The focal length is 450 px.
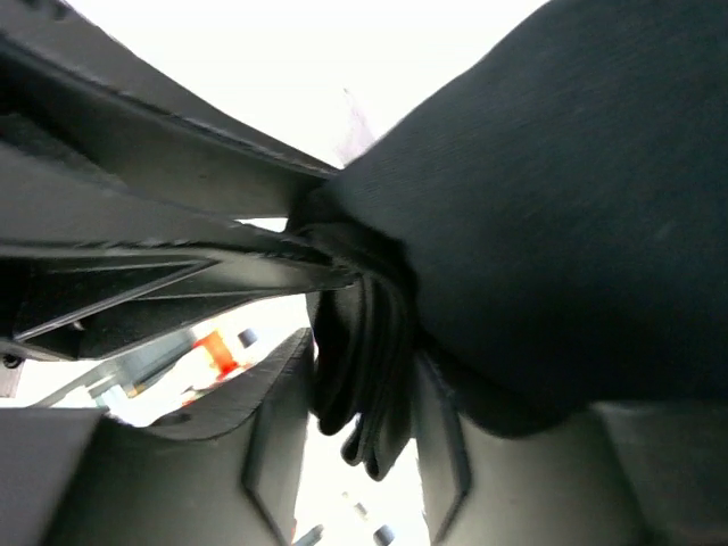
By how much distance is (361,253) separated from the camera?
4.26 inches

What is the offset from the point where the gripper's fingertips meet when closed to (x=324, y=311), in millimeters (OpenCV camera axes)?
(-8, -7, -12)

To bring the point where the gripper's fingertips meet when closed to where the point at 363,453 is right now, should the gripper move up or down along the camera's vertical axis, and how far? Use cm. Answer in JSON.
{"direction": "down", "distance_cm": 3.7}

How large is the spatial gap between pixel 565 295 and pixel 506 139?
0.103 ft

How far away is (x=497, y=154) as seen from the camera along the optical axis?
77 mm

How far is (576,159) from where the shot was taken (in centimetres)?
6.6

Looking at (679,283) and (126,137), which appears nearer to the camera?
(679,283)

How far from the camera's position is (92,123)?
9.2cm

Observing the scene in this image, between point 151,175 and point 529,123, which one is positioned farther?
point 151,175

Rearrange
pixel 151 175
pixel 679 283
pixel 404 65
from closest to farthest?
1. pixel 679 283
2. pixel 404 65
3. pixel 151 175

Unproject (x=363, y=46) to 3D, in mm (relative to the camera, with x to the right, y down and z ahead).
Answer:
(0, -47, 93)

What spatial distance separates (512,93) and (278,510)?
0.088 m

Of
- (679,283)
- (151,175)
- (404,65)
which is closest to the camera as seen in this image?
(679,283)

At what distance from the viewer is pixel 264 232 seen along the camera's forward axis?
10.1cm

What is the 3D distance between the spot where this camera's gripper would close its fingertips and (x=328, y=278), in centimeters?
3.8

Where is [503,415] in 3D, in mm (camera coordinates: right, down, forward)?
(24, 24, 75)

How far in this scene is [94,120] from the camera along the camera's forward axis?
0.299ft

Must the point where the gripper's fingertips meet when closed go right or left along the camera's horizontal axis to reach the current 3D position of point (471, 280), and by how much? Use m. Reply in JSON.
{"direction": "right", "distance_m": 0.028}

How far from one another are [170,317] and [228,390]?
0.128 ft

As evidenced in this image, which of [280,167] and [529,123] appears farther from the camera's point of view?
[280,167]

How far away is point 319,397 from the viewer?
0.458 ft

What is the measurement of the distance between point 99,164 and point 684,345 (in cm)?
12.2

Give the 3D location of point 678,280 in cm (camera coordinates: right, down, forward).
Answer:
(4.6, 0.1, 6.4)

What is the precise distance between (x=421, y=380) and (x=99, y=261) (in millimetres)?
79

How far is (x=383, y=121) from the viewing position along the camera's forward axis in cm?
10.2

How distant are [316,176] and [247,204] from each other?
0.022m

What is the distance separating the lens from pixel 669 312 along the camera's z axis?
0.068 metres
